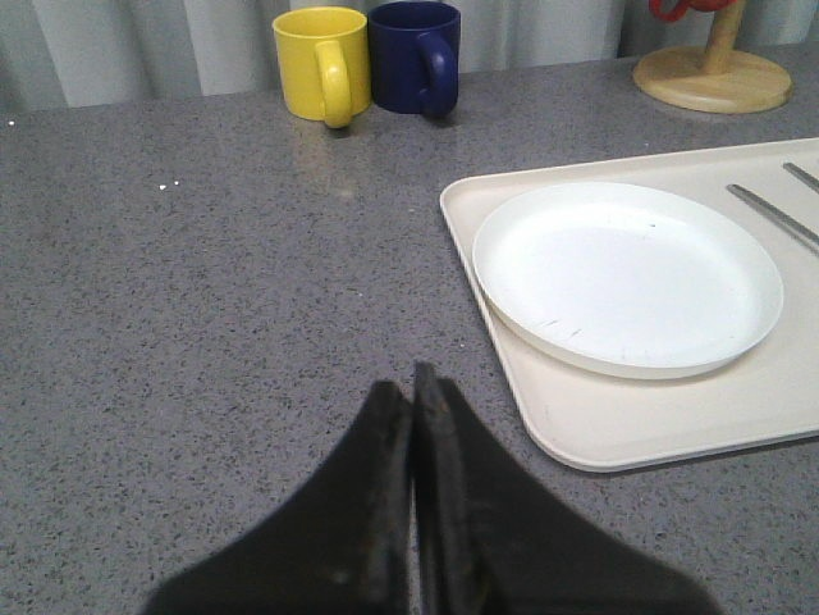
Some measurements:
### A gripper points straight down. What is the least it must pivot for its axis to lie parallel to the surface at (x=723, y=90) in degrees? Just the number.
89

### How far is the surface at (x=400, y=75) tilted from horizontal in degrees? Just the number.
87

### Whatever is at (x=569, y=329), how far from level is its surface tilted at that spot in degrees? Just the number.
1

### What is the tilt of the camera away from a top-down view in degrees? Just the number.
48

